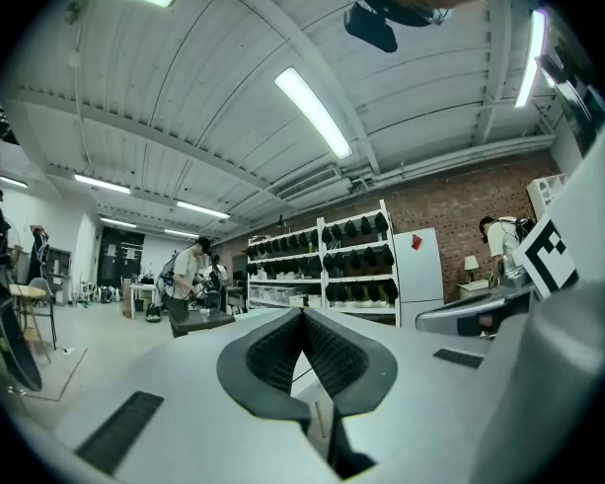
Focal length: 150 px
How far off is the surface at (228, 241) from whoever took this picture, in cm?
533.3 centimeters.
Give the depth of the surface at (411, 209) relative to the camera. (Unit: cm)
226.0 centimeters.
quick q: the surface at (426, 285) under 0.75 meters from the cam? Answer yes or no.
No.
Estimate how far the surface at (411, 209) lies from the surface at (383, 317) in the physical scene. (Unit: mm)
1880 millimeters.
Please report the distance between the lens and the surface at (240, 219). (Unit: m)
4.650 meters.
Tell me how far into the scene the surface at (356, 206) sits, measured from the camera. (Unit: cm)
287.8 centimeters.
